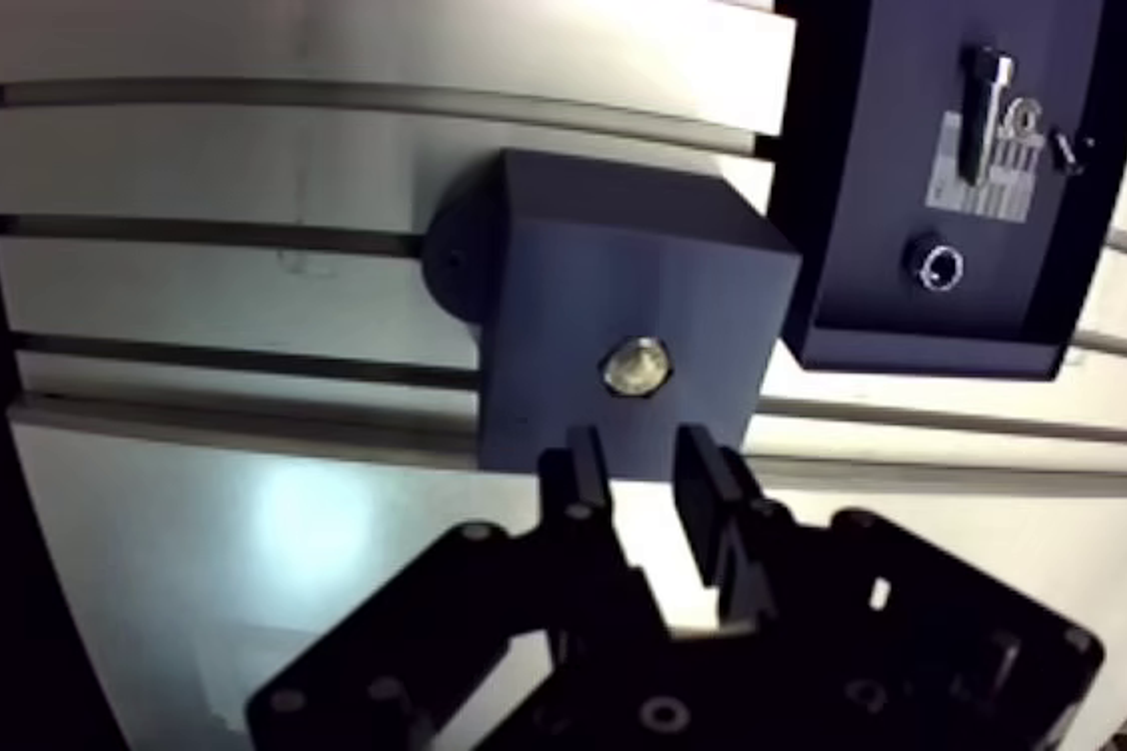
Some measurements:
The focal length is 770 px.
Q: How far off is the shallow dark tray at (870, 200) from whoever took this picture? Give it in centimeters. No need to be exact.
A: Looks like 24 centimeters.
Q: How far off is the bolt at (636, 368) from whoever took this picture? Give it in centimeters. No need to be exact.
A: Looks like 20 centimeters.
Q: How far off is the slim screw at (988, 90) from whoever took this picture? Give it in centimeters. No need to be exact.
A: Looks like 21 centimeters.
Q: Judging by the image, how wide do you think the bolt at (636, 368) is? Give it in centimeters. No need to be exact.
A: 2 centimeters or so.
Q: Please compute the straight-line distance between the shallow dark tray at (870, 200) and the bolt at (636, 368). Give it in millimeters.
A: Approximately 117 millimeters.
